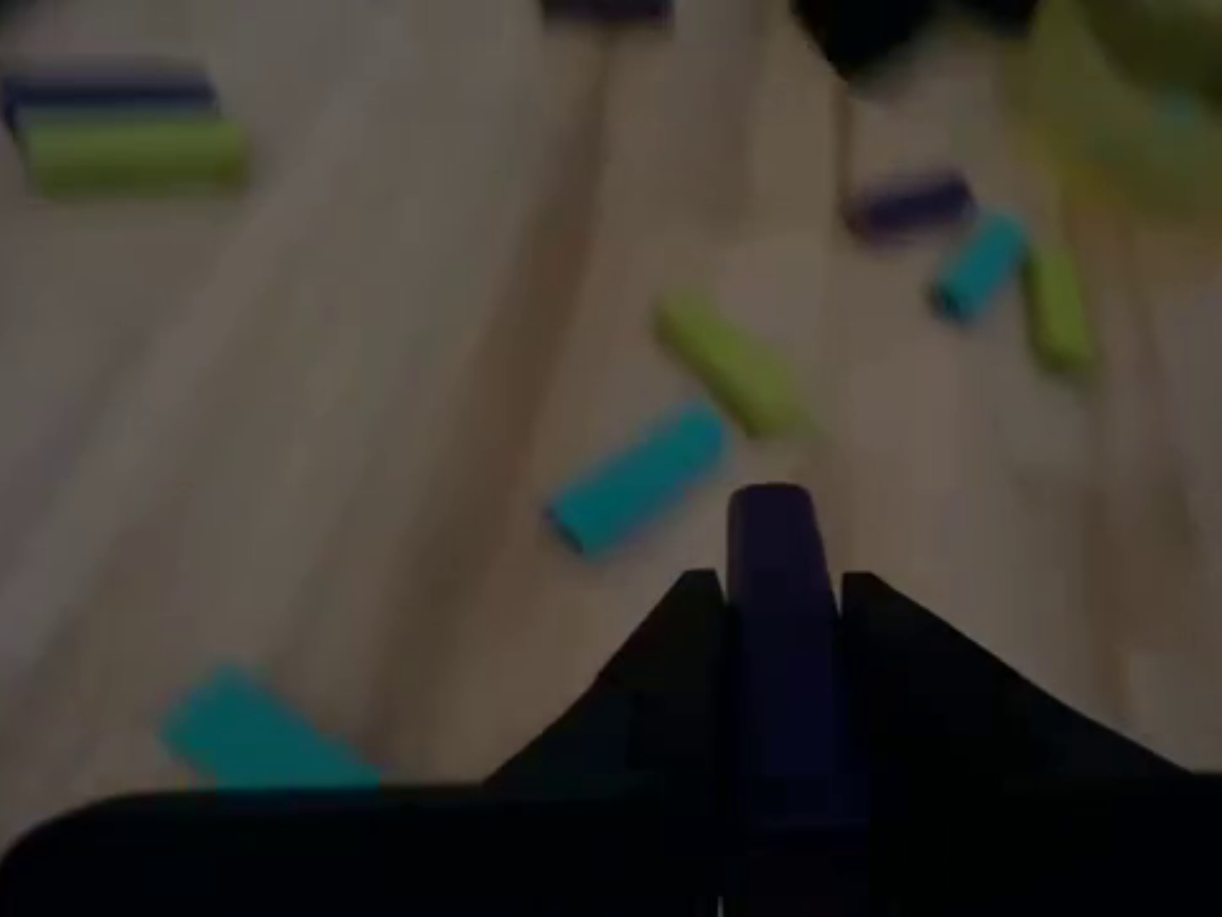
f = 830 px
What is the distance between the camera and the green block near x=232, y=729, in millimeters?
232 millimetres
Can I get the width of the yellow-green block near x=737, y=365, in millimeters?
28 millimetres
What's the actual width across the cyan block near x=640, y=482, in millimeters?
27 millimetres
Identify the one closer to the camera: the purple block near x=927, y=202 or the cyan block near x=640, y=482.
the cyan block
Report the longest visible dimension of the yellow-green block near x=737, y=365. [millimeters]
77 millimetres
